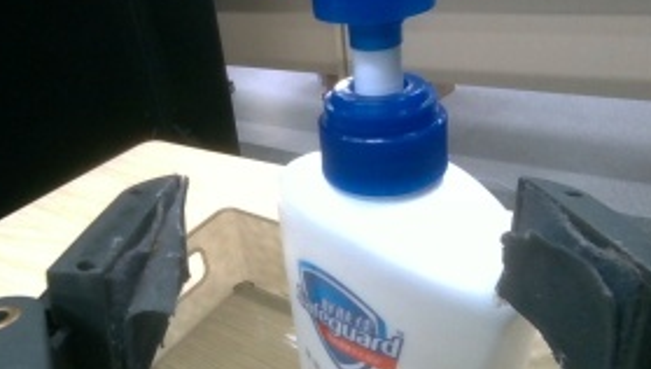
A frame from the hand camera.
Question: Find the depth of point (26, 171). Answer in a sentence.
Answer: That's 131.4 centimetres.

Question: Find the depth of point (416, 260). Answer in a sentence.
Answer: That's 13.3 centimetres.

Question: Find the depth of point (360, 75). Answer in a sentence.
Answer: That's 13.5 centimetres.

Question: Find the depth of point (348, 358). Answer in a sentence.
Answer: That's 16.6 centimetres.

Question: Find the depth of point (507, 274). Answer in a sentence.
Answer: That's 9.9 centimetres.

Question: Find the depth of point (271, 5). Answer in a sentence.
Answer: That's 178.7 centimetres.

